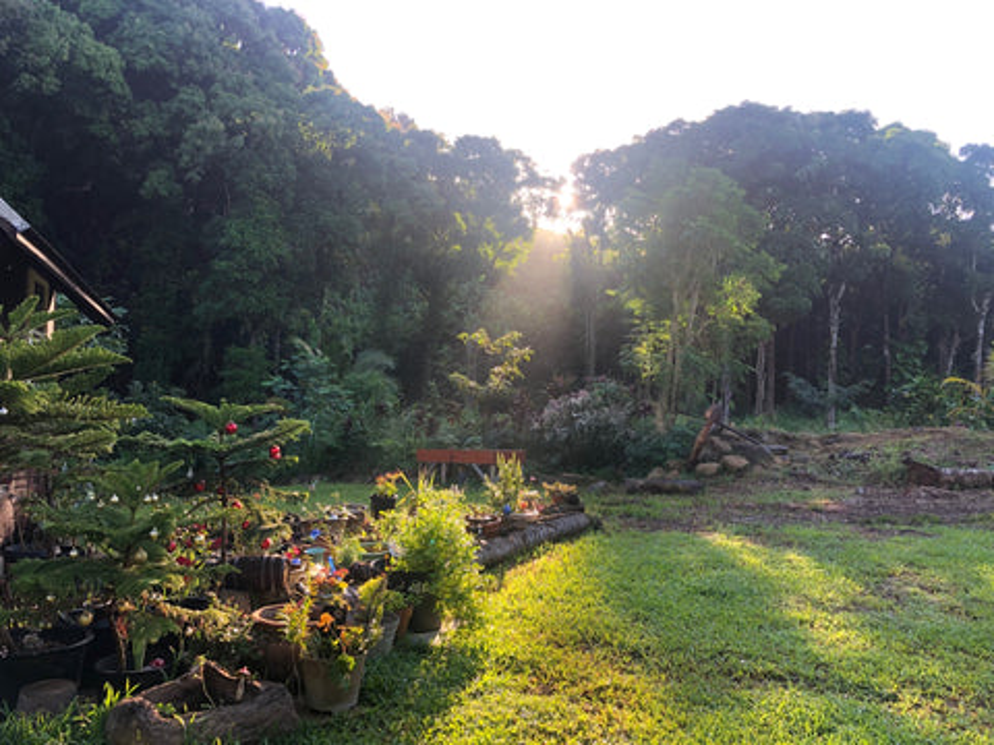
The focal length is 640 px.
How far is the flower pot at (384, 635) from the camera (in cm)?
379.5
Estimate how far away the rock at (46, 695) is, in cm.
292.4
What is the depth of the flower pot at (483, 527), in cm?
637.1
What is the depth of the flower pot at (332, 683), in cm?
310.2
